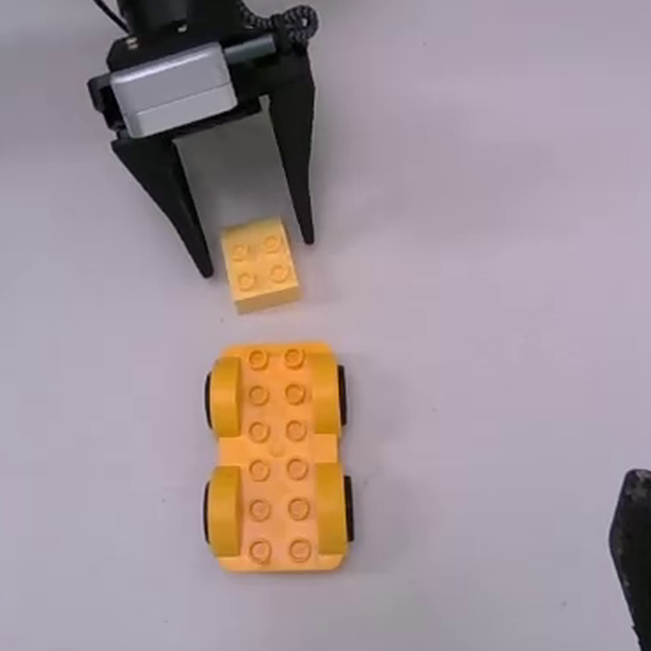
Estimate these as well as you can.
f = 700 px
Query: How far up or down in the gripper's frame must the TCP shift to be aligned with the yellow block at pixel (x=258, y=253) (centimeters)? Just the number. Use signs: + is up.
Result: -6.9
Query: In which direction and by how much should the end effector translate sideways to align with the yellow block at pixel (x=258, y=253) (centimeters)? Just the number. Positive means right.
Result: -0.9
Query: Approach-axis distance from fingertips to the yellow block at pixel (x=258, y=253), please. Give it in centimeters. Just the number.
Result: 23.1
